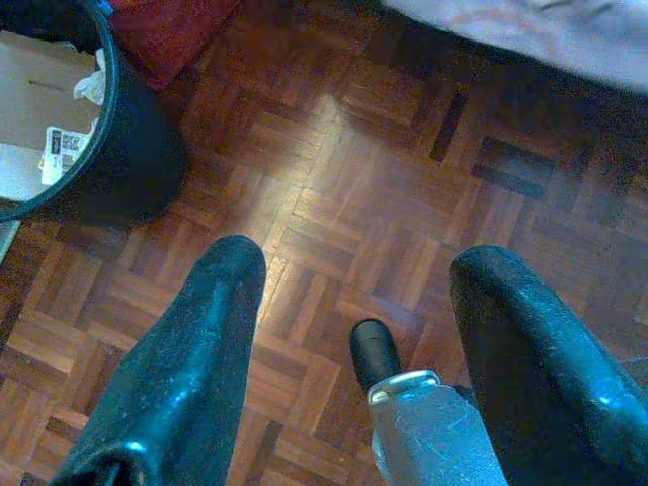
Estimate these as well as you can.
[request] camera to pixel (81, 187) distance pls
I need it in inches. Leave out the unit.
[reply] 17.9
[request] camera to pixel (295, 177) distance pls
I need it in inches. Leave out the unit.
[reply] 28.0
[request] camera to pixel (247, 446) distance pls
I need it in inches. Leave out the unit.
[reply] 26.5
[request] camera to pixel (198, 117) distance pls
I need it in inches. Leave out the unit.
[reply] 29.1
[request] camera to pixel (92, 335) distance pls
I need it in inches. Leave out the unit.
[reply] 28.0
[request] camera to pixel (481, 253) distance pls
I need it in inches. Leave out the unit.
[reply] 3.8
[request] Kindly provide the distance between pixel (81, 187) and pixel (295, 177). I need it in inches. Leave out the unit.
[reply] 13.5
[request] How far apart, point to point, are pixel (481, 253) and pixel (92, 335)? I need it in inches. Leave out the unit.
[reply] 30.3
